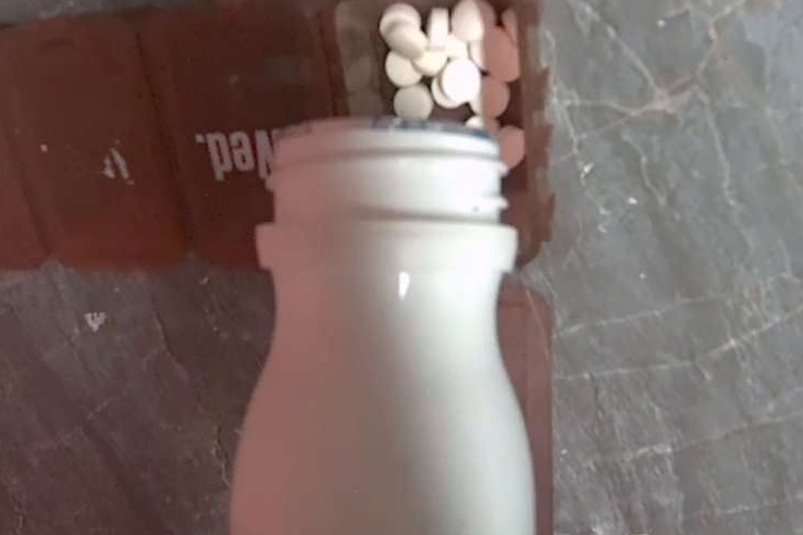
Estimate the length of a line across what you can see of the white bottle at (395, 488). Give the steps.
Physical span ≈ 3.1 cm
Edge pixels: (234, 488), (532, 489)
Span in the image = √((532 − 234)² + (489 − 488)²) = 298 px
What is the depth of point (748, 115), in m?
0.109
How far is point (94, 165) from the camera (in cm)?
11.8
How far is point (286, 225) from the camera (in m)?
0.079
